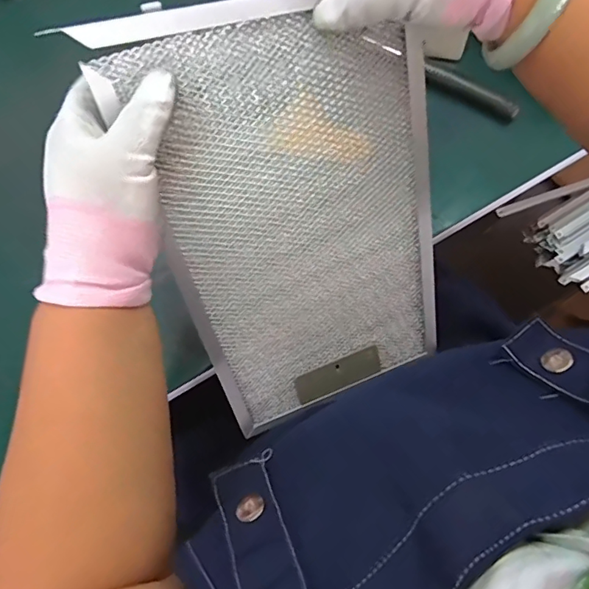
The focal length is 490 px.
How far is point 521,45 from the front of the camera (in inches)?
10.96

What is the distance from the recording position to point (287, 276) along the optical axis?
1.270ft

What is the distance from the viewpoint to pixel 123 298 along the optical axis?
0.271 m

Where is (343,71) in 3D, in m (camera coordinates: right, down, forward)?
(0.032, -0.145, 0.314)

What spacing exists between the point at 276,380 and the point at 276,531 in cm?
22.1

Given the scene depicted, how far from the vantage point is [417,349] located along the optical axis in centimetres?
48.0

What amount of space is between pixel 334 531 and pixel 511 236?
607mm

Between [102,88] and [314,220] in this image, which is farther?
[314,220]

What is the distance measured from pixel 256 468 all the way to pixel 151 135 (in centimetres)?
18.4

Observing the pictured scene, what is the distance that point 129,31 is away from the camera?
10.41 inches

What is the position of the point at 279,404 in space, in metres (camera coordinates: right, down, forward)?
(-0.014, 0.104, 0.462)

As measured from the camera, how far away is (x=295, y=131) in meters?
0.322

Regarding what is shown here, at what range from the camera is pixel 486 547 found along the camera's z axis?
168 millimetres

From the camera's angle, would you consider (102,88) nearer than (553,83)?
Yes

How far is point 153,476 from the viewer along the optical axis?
0.287m

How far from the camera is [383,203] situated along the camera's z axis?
37.8 centimetres

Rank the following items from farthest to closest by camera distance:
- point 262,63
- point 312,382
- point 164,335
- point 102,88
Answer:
point 312,382 > point 164,335 > point 262,63 > point 102,88

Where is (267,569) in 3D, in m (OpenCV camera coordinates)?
(-0.012, 0.117, 0.210)

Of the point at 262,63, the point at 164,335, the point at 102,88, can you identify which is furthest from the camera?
the point at 164,335

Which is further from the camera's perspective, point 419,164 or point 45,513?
point 419,164

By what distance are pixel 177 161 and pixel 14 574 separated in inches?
9.34

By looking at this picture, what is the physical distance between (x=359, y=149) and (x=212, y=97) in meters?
0.110

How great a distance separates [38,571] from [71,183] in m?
0.192
